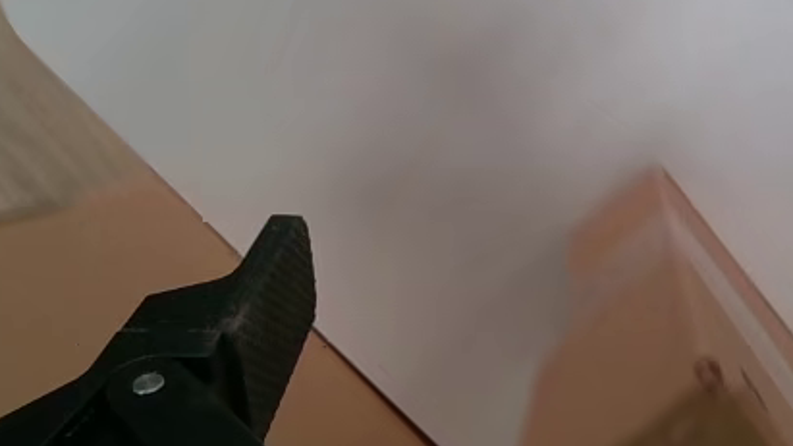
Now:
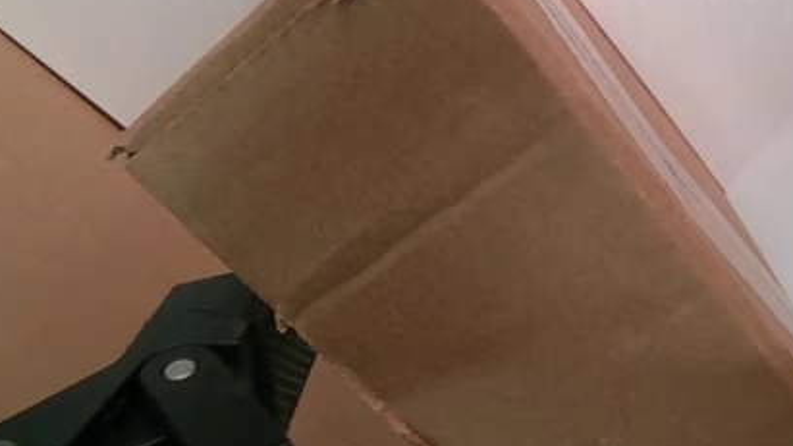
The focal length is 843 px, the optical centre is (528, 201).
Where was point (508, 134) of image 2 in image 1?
out of view
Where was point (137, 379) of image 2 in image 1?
on the gripper
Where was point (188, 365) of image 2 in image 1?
on the gripper
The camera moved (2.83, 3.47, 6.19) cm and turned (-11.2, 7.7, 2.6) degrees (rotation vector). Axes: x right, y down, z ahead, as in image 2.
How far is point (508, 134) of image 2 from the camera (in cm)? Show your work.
Match in image 1: out of view, so can't triangulate
Estimated depth ≈ 10.7 cm
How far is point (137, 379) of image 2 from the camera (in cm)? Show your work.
Match in image 1: it moves with the camera, so can't triangulate
Estimated depth ≈ 11.1 cm
